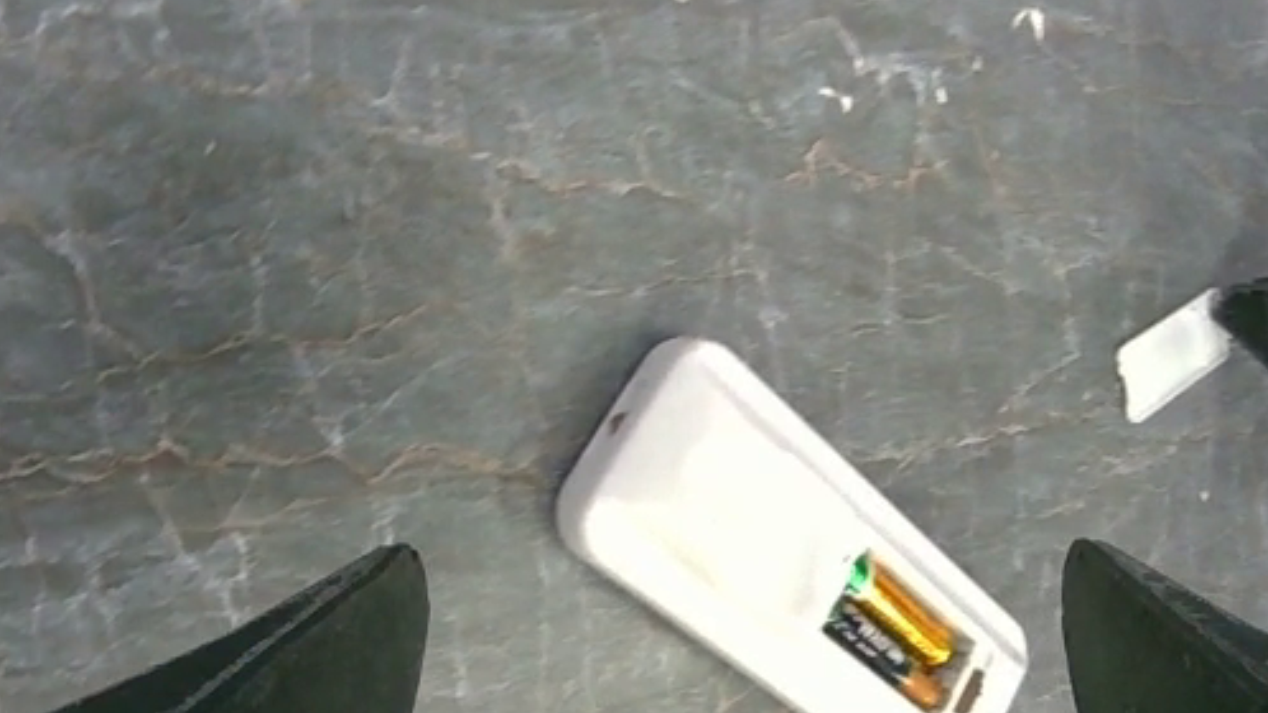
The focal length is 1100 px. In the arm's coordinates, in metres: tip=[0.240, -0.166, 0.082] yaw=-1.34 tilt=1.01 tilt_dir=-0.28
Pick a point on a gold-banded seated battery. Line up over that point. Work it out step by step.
Gold-banded seated battery: pixel (854, 630)
Spot straight below the gripper: (509, 522)
Gap right in the picture ≈ 0.071 m
Gap up in the picture ≈ -0.028 m
Picture right, in the arm's axes = (cos(yaw), sin(yaw)) = (cos(-1.34), sin(-1.34)) = (0.229, -0.973)
Picture up, in the arm's axes = (-sin(yaw), cos(yaw)) = (0.973, 0.229)
Move = gap right · picture right + gap up · picture up = 0.071 · (0.229, -0.973) + (-0.028) · (0.973, 0.229) = (-0.011, -0.075) m
New position = tip + move = (0.240, -0.166) + (-0.011, -0.075) = (0.229, -0.241) m
Length of the move = √((-0.011)² + (-0.075)²) = 0.076 m
Already lined up (within 0.02 m)? 0.076 ≥ 0.02, so no
